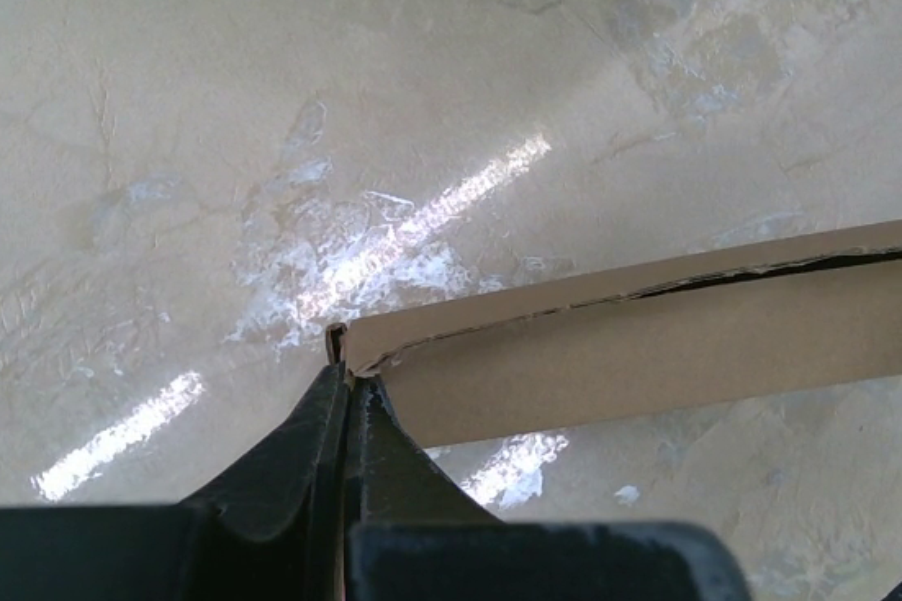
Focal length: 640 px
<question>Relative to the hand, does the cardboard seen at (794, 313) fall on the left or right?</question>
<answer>Confirmed: right.</answer>
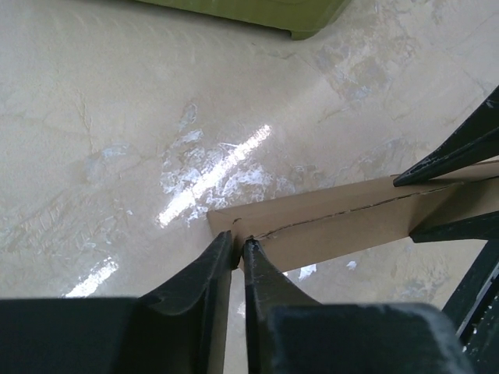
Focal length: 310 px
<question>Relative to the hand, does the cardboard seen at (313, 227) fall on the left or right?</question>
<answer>Confirmed: right.</answer>
